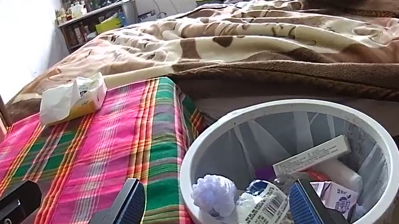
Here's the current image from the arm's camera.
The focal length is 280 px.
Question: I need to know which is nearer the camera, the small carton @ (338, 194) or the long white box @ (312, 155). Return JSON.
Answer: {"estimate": "small carton"}

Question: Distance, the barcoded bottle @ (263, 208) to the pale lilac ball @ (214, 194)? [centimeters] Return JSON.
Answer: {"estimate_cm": 5.1}

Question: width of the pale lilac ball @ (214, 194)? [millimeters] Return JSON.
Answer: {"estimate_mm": 38}

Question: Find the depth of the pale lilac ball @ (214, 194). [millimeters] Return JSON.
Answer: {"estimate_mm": 219}

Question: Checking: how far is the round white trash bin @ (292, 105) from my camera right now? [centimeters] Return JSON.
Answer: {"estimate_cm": 37.5}

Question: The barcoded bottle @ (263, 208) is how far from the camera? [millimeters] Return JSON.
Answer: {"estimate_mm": 236}

